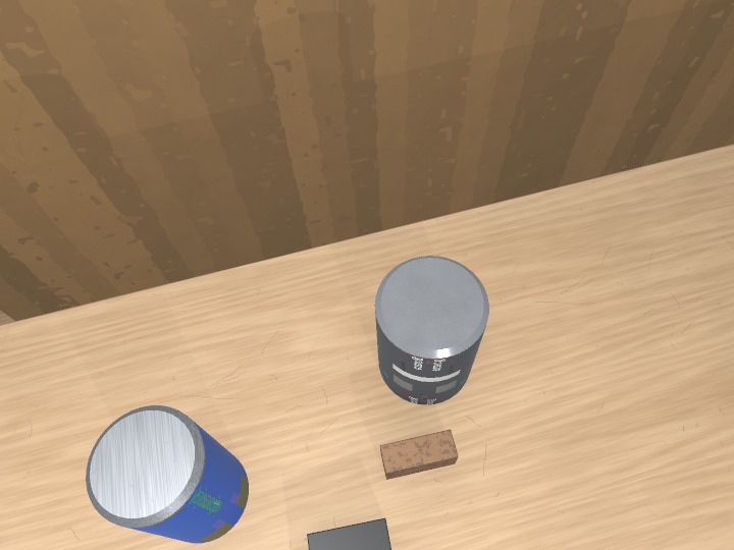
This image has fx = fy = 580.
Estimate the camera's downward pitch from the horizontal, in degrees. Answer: Roughly 61°.
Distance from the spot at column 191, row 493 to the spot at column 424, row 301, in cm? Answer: Roughly 18 cm.
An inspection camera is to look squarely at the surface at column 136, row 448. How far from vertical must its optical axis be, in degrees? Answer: Roughly 0°.
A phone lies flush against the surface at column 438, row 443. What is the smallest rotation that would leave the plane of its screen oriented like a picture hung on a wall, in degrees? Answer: Roughly 90°.
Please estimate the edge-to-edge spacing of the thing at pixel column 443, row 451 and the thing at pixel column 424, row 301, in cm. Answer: Roughly 3 cm.
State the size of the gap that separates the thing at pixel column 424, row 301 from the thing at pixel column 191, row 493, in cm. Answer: Roughly 12 cm.
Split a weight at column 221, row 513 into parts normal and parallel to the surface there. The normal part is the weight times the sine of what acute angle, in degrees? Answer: Roughly 0°.
